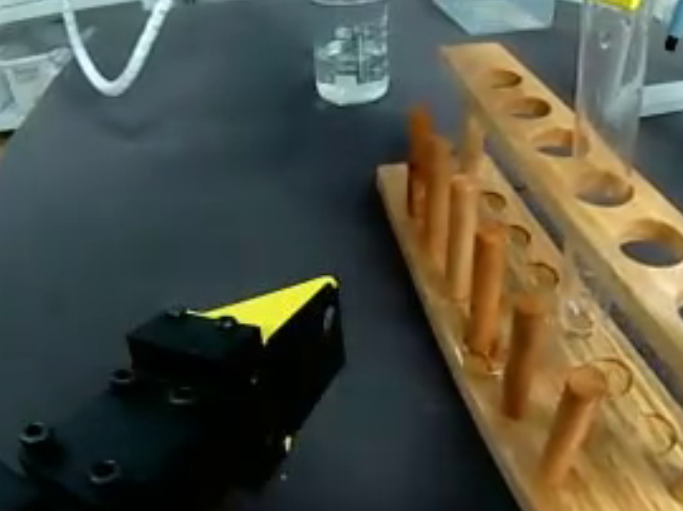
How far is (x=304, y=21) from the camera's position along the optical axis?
55.4 cm

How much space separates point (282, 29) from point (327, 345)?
49.7 centimetres

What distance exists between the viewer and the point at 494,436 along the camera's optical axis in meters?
0.18

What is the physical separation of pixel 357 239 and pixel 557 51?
0.31 metres

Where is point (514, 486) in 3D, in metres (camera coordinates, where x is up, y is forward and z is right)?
(-0.082, 0.165, 0.050)

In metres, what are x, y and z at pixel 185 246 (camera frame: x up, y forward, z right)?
(0.000, 0.292, -0.088)

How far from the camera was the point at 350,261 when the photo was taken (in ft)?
0.89

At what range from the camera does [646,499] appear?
0.14m

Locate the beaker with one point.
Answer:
(352,46)

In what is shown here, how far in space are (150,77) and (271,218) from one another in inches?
10.25

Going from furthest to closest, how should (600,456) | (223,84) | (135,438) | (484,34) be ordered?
(484,34)
(223,84)
(600,456)
(135,438)

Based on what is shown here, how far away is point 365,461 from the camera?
0.627ft

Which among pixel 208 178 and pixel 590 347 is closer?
pixel 590 347

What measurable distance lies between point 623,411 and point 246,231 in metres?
0.21

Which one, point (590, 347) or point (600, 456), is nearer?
point (600, 456)

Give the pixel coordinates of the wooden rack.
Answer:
(575, 454)

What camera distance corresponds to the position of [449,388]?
210mm

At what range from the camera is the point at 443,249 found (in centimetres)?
23.5

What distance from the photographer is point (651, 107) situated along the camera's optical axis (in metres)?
0.34
